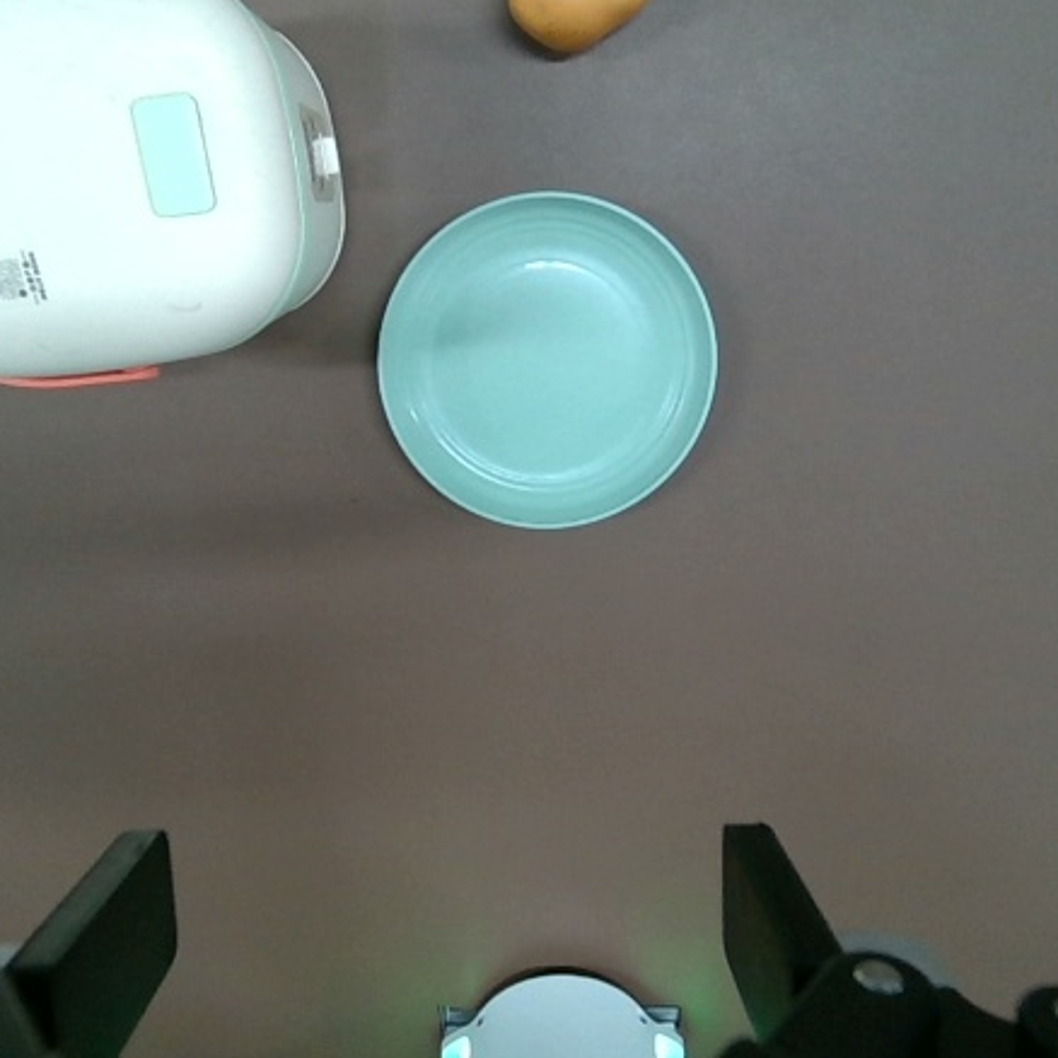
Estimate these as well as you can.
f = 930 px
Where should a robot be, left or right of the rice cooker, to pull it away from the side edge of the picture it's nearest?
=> right
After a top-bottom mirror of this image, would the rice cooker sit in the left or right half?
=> left
